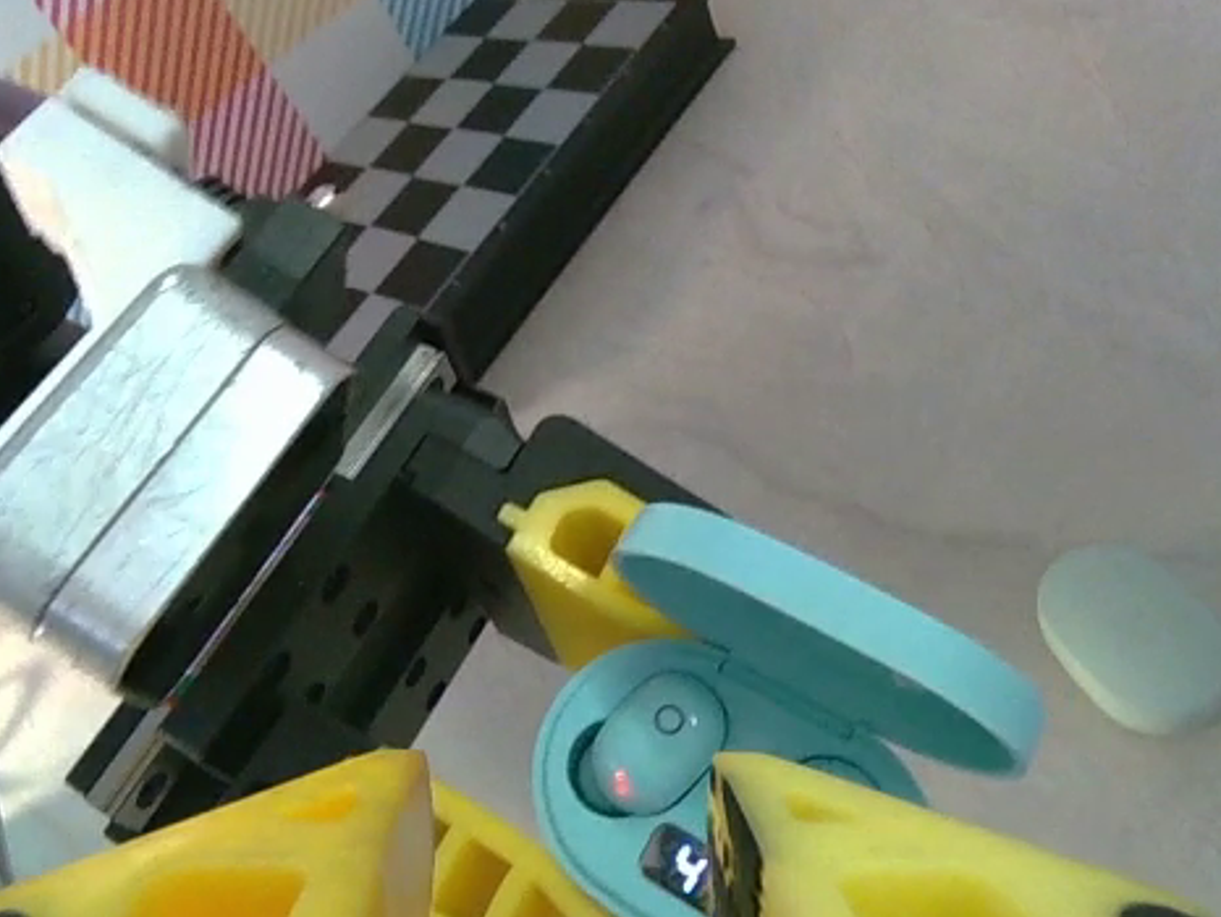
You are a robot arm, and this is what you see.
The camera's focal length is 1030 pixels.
**What's the minimum gripper opening that fits around the light blue earbud at (661, 734)?**
Roughly 0.6 in.

**Distance from the light blue earbud at (661, 734) to the checkerboard at (551, 87)?**
Roughly 19.1 in.

**For this photo, is the light blue earbud at (661, 734) or the checkerboard closer to the camera?**
The light blue earbud.

**What's the real length of the light blue earbud at (661, 734), longest dimension?**
Roughly 0.9 in.

